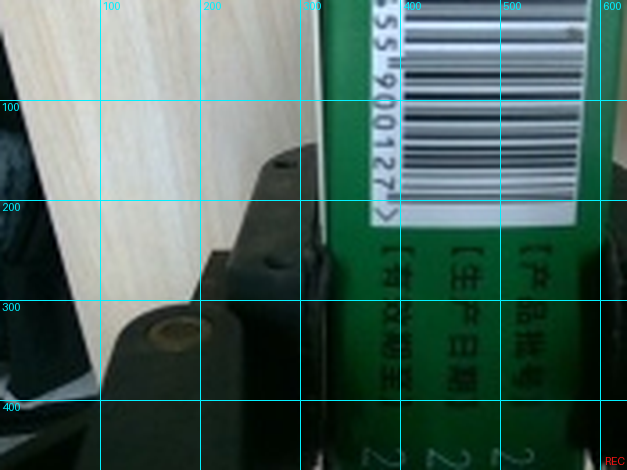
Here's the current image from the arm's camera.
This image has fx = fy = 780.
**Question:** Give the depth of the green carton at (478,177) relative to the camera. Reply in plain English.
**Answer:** From the lens, the green carton at (478,177) is about 78 millimetres away.

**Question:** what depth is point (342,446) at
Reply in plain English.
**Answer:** From the viewpoint of this photo, point (342,446) is 89 millimetres away.

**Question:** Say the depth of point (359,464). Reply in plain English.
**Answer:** The camera sees point (359,464) at a depth of 90 millimetres.

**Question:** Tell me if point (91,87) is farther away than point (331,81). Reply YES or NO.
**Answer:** YES.

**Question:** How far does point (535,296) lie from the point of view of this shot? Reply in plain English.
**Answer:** Point (535,296) has a depth from the camera of 82 millimetres.

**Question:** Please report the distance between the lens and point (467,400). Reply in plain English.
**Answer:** In this image, the depth of point (467,400) is roughly 86 millimetres.

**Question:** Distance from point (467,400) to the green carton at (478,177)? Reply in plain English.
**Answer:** In the real scene, the green carton at (478,177) and point (467,400) are separated by 25 millimetres, point to point.

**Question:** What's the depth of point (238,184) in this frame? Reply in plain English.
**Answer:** In this image, the depth of point (238,184) is roughly 238 millimetres.

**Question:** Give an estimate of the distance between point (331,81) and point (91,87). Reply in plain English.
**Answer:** Taking depth into account, point (331,81) and point (91,87) are 172 millimetres apart.

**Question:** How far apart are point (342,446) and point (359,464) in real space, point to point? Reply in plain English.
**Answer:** The segment joining point (342,446) and point (359,464) has a length of 3 millimetres.

